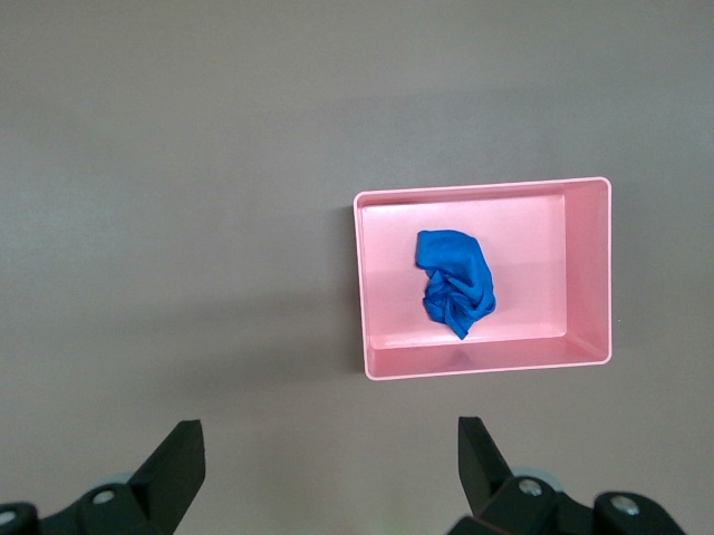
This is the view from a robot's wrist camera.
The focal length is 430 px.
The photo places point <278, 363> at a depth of 63.2 cm.
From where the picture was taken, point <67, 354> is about 62.9 cm away.
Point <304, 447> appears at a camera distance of 64.7 cm.
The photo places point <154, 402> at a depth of 63.8 cm.
